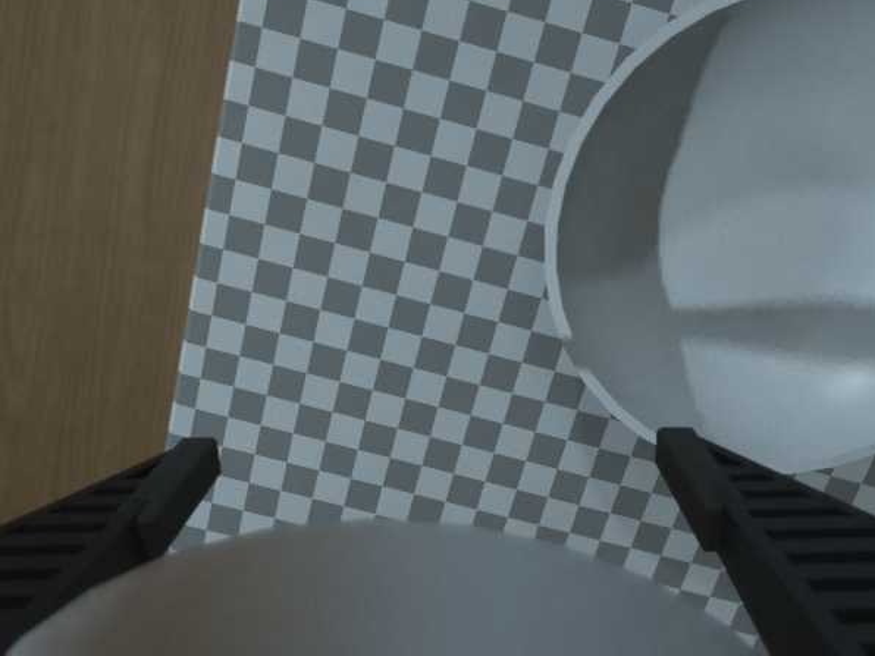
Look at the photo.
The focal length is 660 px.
Q: side-to-side offset of the bowl seen at x=762, y=222 from fingertips
Options: left: 4 inches | right: 4 inches
A: right: 4 inches
Q: right shift needed to reach point x=687, y=297?
Options: Yes | No
A: Yes
Q: is the gripper right of point x=303, y=68
Options: Yes | No
A: Yes
Q: how far ahead of the gripper tips is the bowl seen at x=762, y=222 along its axis
Options: 3 inches | 2 inches
A: 3 inches
Q: which direction should the robot hand go, and how much, to face point x=404, y=223 straight on
Options: left: 1 inch and down: 1 inch | left: 1 inch and up: 1 inch
A: left: 1 inch and up: 1 inch
Q: How much more forward travel do the fingers need to be level with point x=303, y=68?
Options: 2 inches | 4 inches | 1 inch | 6 inches
A: 4 inches
